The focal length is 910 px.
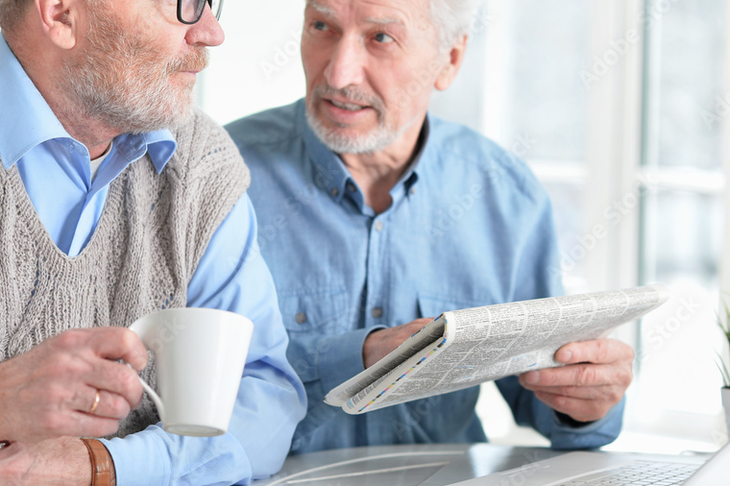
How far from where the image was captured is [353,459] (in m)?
1.34

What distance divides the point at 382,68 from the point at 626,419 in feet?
6.56

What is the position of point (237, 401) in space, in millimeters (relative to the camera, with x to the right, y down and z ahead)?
(-170, 212, 1218)

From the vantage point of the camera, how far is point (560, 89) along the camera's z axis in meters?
3.40

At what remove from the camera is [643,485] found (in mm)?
1118

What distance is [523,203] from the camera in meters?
1.69

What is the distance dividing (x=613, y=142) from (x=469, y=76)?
69cm

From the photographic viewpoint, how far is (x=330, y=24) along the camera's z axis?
5.16 ft

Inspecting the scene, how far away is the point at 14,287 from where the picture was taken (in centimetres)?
113

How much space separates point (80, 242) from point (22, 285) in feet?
0.32

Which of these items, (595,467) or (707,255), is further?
(707,255)

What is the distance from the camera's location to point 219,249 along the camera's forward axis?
1.29 m

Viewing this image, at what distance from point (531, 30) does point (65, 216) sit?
99.8 inches

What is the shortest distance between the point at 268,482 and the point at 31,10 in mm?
690

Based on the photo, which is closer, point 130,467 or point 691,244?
point 130,467

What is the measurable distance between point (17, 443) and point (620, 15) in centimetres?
256

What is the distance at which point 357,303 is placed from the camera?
158 cm

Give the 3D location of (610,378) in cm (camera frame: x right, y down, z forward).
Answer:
(35, 19, 129)

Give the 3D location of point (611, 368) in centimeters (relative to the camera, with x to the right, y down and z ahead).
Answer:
(35, 18, 129)

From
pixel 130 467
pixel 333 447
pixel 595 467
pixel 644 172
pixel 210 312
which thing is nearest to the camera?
pixel 210 312

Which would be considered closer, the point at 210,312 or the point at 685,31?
the point at 210,312

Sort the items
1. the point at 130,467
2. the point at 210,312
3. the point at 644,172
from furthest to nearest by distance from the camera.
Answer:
1. the point at 644,172
2. the point at 130,467
3. the point at 210,312

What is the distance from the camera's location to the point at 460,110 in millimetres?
3528
